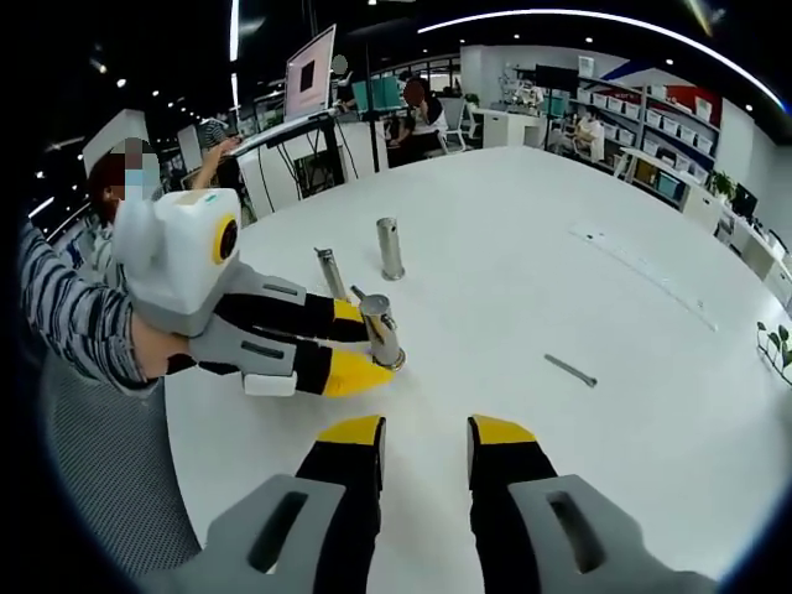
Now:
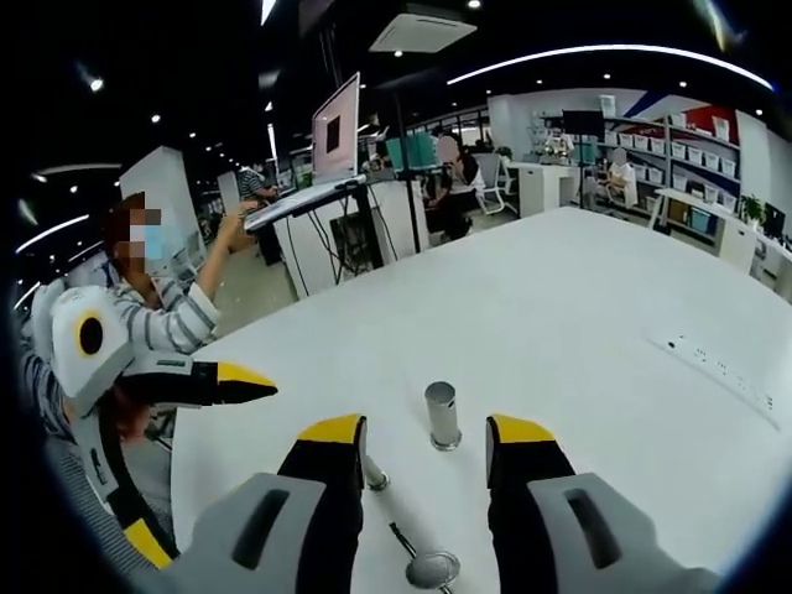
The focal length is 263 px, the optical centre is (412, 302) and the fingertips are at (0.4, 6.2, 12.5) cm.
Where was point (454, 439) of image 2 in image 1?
[398, 272]
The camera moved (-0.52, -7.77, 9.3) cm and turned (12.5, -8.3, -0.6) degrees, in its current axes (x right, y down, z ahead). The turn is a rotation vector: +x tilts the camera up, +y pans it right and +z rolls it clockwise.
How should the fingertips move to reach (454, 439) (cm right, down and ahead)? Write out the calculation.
Match in image 1: (398, 272)
Lens distortion: too large to triangulate
Estimated depth ≈ 17.8 cm
Right of the camera ≈ 3.2 cm
Down from the camera ≈ 10.4 cm
From the fingertips = (right, down, depth) - fingertips = (3.2, 10.4, 17.8) - (0.4, 6.2, 12.5) = (2.8, 4.2, 5.3) cm
Between the fingers? no
